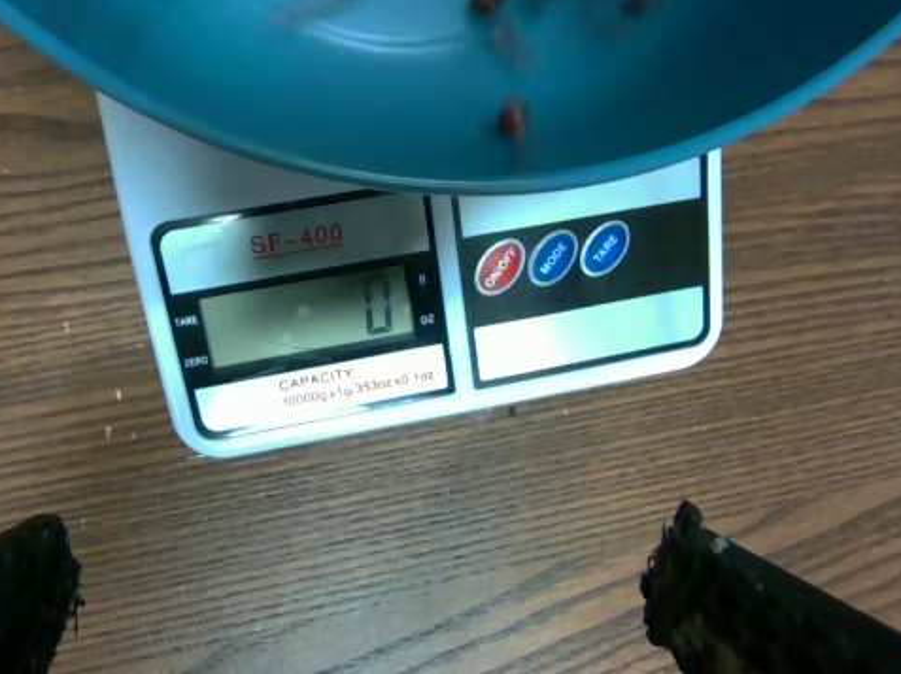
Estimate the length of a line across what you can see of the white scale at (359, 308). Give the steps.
Physical size ≈ 15.5 cm
Opposite edges: (136, 274), (719, 326)
Apparent size = sqrt((719 - 136)^2 + (326 - 274)^2) = 585 px
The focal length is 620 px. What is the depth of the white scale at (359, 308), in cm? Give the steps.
Distance = focal length * physical size / apparent size = 620 * 15.5 / 585 = 16.4 cm
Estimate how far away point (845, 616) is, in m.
0.066
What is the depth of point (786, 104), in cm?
7.5
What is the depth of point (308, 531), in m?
0.180
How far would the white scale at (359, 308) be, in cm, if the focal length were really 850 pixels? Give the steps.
Distance = focal length * physical size / apparent size = 850 * 15.5 / 585 = 22.5 cm
